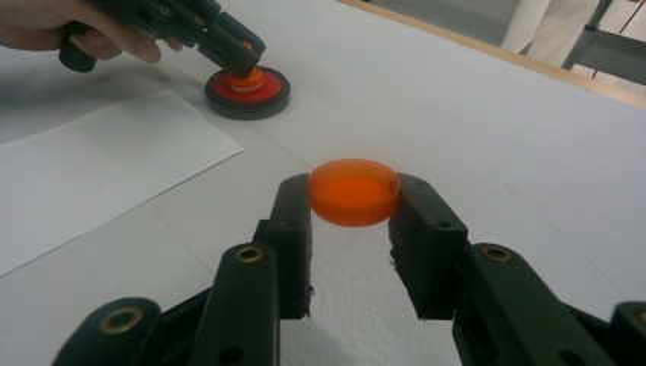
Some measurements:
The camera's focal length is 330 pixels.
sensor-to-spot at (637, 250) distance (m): 0.189
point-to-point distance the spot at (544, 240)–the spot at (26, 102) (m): 0.373
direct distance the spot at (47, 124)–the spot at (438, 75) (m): 0.336
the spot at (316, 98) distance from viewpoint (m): 0.287
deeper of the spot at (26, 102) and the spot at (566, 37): spot at (566, 37)
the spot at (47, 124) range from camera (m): 0.235
